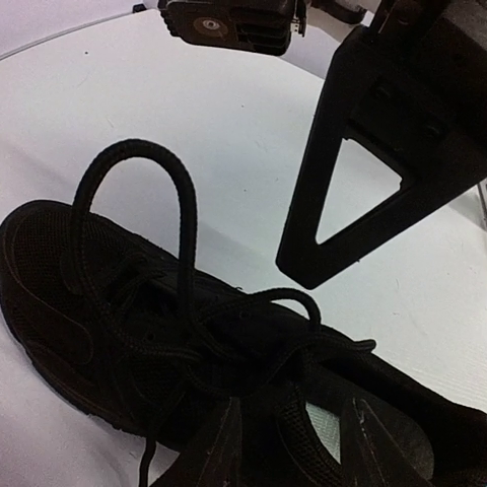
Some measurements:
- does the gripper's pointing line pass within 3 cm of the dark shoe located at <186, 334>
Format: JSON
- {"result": false}
